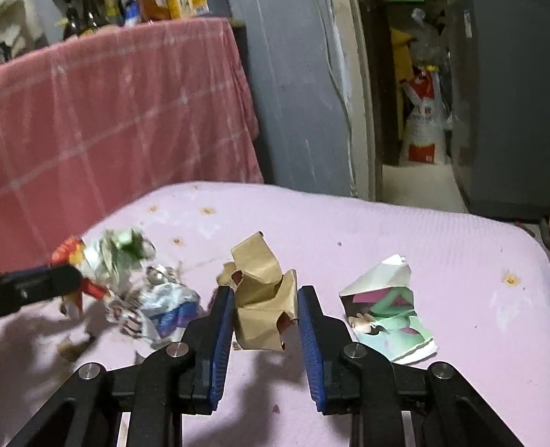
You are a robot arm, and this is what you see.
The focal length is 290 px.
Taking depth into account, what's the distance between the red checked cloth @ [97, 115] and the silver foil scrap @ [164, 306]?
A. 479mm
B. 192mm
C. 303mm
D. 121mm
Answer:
C. 303mm
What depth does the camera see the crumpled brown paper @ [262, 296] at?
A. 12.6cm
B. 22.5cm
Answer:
A. 12.6cm
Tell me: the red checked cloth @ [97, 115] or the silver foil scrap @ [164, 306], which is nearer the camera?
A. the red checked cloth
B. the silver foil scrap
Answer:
B. the silver foil scrap
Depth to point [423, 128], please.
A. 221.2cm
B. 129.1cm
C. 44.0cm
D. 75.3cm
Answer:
B. 129.1cm
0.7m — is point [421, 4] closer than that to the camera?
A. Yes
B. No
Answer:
B. No
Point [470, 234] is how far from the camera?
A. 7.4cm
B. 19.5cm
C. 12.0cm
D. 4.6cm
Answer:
B. 19.5cm
